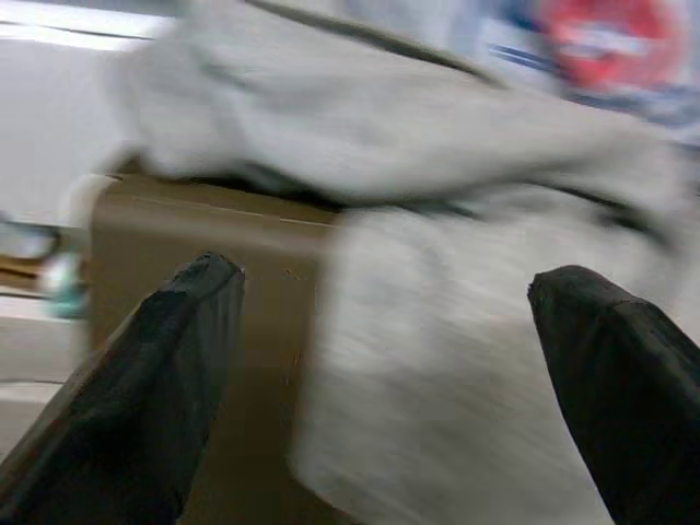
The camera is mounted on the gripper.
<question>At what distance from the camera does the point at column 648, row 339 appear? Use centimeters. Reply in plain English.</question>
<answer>From the viewpoint of this photo, the point at column 648, row 339 is 6.7 cm away.</answer>
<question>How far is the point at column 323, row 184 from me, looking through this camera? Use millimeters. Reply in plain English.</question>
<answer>The point at column 323, row 184 lies at roughly 169 mm from the camera.</answer>
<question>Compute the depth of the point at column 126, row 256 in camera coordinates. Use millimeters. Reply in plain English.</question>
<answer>The point at column 126, row 256 has a depth from the camera of 172 mm.</answer>
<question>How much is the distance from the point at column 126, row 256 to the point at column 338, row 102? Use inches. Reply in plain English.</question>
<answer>A string stretched from the point at column 126, row 256 to the point at column 338, row 102 would measure 4.0 in.</answer>
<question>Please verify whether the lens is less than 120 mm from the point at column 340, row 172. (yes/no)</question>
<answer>no</answer>
